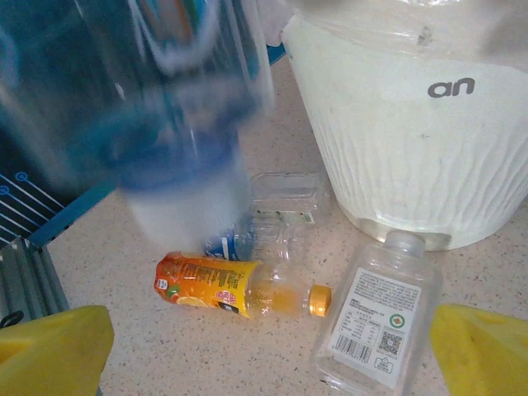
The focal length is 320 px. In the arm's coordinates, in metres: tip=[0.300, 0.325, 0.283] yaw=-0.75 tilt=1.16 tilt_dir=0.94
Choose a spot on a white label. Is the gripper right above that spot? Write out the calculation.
White label: pixel (369, 340)
Going straight down, the gripper lands: below the picture
Offset right in the picture ≈ 0.027 m
Offset up in the picture ≈ 0.051 m
Picture right, in the arm's axes = (cos(yaw), sin(yaw)) = (cos(-0.75), sin(-0.75)) = (0.732, -0.682)
Picture up, in the arm's axes = (-sin(yaw), cos(yaw)) = (0.682, 0.732)
Move = offset right × picture right + offset up × picture up = 0.027 × (0.732, -0.682) + 0.051 × (0.682, 0.732) = (0.055, 0.019) m
Goal = tip + move = (0.300, 0.325) + (0.055, 0.019) = (0.355, 0.344) m
Length of the move = √(0.055² + 0.019²) = 0.058 m
Lined up (within 0.02 m)? 0.058 ≥ 0.02, so no
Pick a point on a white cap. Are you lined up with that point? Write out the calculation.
White cap: pixel (404, 241)
Going straight down, the gripper lands: below the picture
Offset right in the picture ≈ 0.082 m
Offset up in the picture ≈ 0.147 m
Picture right, in the arm's axes = (cos(yaw), sin(yaw)) = (cos(-0.75), sin(-0.75)) = (0.732, -0.682)
Picture up, in the arm's axes = (-sin(yaw), cos(yaw)) = (0.682, 0.732)
Move = offset right × picture right + offset up × picture up = 0.082 × (0.732, -0.682) + 0.147 × (0.682, 0.732) = (0.160, 0.052) m
Goal = tip + move = (0.300, 0.325) + (0.160, 0.052) = (0.460, 0.377) m
Length of the move = √(0.160² + 0.052²) = 0.168 m
Lined up (within 0.02 m)? 0.168 ≥ 0.02, so no
